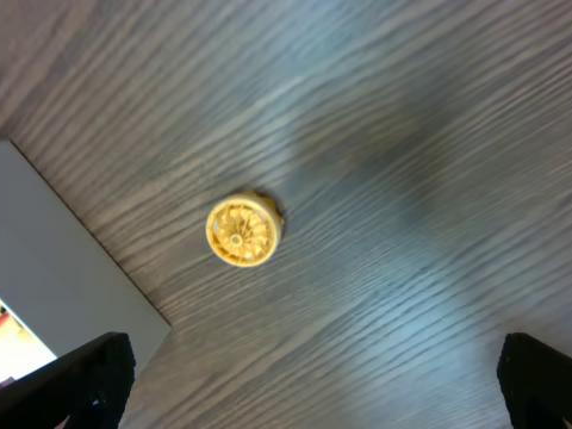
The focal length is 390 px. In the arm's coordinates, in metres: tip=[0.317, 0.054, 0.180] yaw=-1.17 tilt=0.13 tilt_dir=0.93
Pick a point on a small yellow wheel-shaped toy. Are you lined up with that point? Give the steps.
Small yellow wheel-shaped toy: pixel (243, 230)
Going straight down, the gripper lands at: (329, 180)
Error right in the image ≈ -0.058 m
Error up in the image ≈ -0.031 m
Image right, in the arm's axes = (cos(yaw), sin(yaw)) = (cos(-1.17), sin(-1.17)) = (0.390, -0.921)
Image up, in the arm's axes = (-sin(yaw), cos(yaw)) = (0.921, 0.390)
Move = error right × image right + error up × image up = -0.058 × (0.390, -0.921) + (-0.031) × (0.921, 0.390) = (-0.051, 0.041) m
New position = tip + move = (0.317, 0.054) + (-0.051, 0.041) = (0.266, 0.095) m
Length of the move = √((-0.051)² + 0.041²) = 0.065 m
Lined up (within 0.02 m)? 0.065 ≥ 0.02, so no
